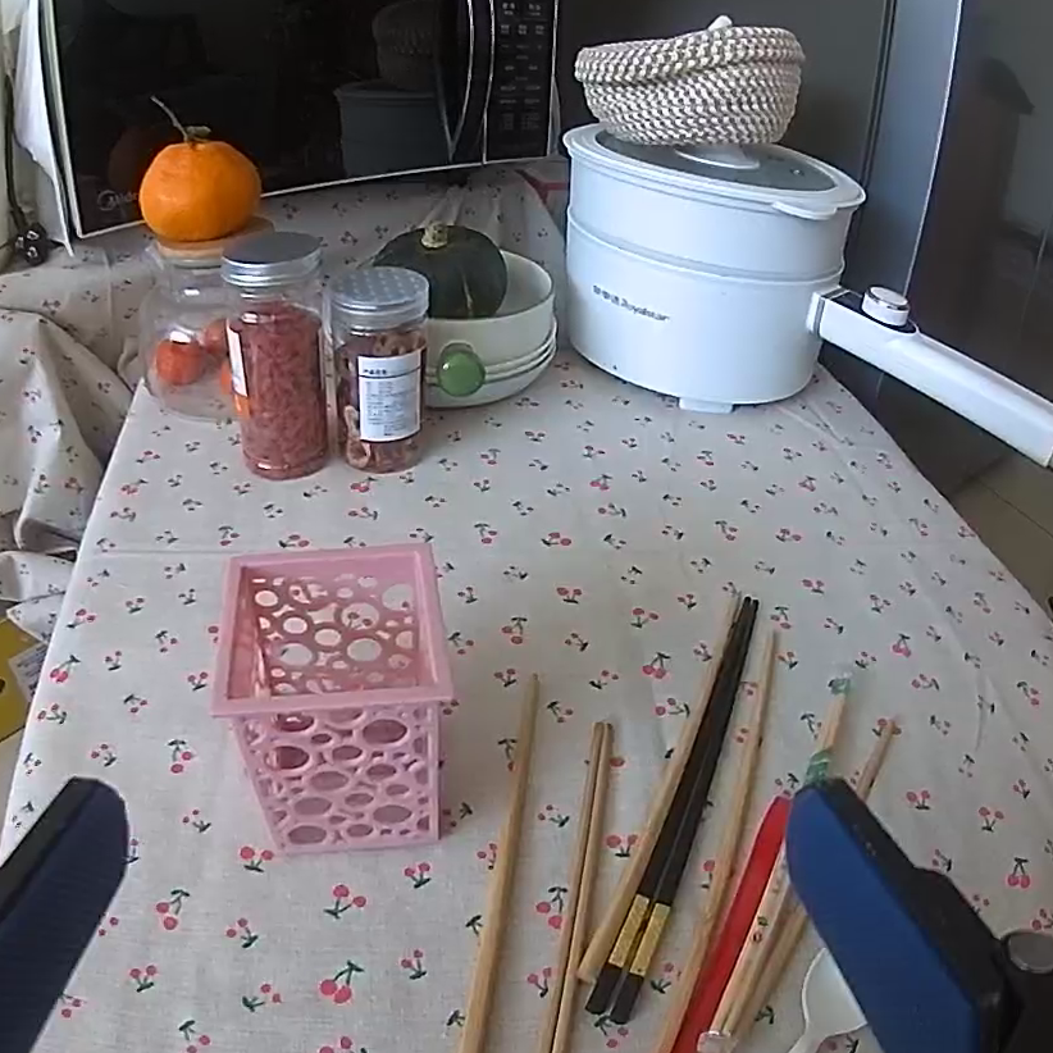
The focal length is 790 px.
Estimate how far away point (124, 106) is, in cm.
48.1
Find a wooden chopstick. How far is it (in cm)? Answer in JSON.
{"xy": [520, 779], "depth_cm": 33.0}
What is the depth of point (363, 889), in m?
0.292
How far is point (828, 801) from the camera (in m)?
0.096
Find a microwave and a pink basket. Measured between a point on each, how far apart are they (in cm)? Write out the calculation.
Microwave: at (334, 39), depth ~ 53.1 cm
Pink basket: at (334, 669), depth ~ 32.8 cm
Difference across the image ~ 47.1 cm
Depth difference = 53.1 - 32.8 = 20.3 cm
Straight-line distance = sqrt(difference across the image**2 + depth difference**2) = sqrt(47.1**2 + 20.3**2) = 51.3 cm
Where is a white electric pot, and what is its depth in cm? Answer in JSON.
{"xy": [697, 253], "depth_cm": 48.3}
